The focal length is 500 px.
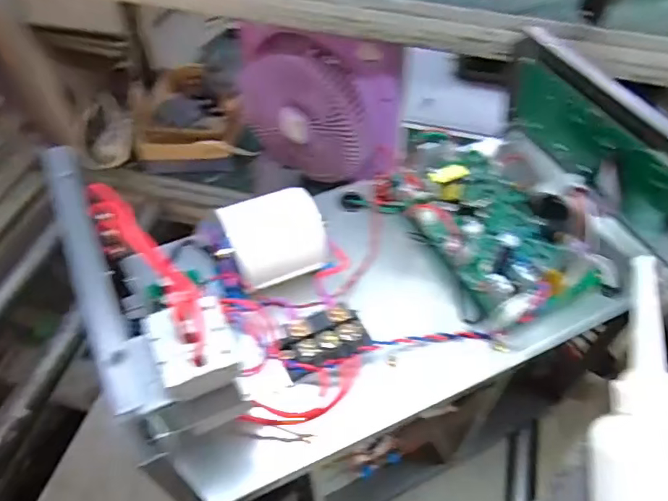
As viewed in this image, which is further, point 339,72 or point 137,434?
point 339,72

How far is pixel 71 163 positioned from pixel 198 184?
72.0 cm

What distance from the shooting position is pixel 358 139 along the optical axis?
34.26 inches

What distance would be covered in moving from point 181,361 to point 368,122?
0.647 metres

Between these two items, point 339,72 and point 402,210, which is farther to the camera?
point 339,72

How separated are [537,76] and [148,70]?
3.130ft

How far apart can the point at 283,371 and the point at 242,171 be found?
72.7 centimetres

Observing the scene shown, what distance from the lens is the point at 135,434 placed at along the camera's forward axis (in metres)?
0.289

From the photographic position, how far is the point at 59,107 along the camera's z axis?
992mm

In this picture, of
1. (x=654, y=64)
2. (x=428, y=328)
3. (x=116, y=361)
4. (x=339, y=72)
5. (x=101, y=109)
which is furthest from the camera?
(x=101, y=109)

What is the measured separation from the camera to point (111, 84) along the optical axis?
4.240 ft

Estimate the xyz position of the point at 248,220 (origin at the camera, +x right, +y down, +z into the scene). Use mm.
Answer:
(-67, -23, 411)

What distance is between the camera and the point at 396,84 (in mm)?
831

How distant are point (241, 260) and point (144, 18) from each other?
973 millimetres

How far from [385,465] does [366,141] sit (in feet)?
1.731

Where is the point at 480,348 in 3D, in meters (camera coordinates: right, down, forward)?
(0.128, 0.086, 0.420)

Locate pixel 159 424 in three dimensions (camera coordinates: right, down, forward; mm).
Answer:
(-104, 105, 299)

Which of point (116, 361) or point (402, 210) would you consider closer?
point (116, 361)

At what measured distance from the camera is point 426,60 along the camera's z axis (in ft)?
4.185

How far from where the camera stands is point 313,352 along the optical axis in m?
0.386

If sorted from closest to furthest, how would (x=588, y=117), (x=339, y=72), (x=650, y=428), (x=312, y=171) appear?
(x=650, y=428)
(x=588, y=117)
(x=339, y=72)
(x=312, y=171)

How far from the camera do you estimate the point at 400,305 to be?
52.1cm

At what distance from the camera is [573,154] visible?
1.706ft
